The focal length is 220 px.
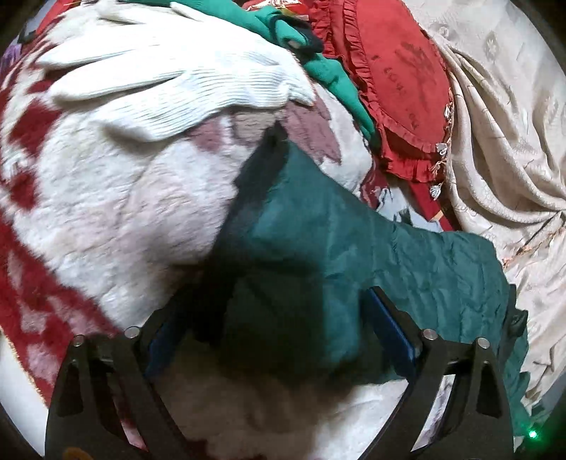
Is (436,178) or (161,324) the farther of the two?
(436,178)

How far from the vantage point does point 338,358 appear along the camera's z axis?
84mm

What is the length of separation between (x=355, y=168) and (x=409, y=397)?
0.213 m

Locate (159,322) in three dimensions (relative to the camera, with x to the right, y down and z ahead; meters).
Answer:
(-0.046, 0.034, 0.068)

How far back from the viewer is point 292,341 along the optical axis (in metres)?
0.083

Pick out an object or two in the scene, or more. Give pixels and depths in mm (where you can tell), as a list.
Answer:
- green sleeve (318,255)
- white ribbed garment (200,88)
- red frilled cushion (396,84): 241 mm

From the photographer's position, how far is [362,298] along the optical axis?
0.340 feet

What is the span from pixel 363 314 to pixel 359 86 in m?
0.301

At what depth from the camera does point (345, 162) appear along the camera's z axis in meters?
0.190

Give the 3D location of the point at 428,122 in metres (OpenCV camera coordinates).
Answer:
(0.263, -0.195, 0.286)

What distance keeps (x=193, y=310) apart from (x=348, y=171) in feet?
0.588

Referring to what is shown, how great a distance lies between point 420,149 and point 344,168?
0.793 feet

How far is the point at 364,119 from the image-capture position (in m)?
0.252

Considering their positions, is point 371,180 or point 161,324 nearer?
point 161,324

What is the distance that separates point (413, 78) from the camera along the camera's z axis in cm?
24.2

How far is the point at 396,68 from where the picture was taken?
0.749ft

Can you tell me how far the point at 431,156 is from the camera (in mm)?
333
